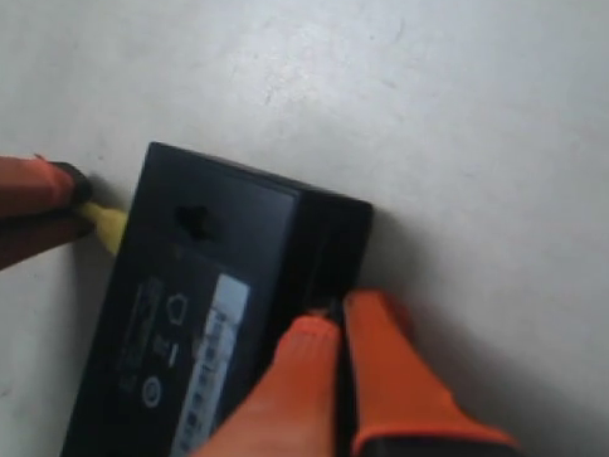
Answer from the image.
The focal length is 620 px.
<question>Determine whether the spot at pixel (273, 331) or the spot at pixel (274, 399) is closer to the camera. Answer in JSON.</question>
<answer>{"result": "spot at pixel (274, 399)"}</answer>
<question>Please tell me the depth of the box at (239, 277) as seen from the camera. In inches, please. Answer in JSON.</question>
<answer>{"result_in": 4.5}</answer>
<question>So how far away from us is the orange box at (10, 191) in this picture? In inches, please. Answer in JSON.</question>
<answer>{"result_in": null}</answer>
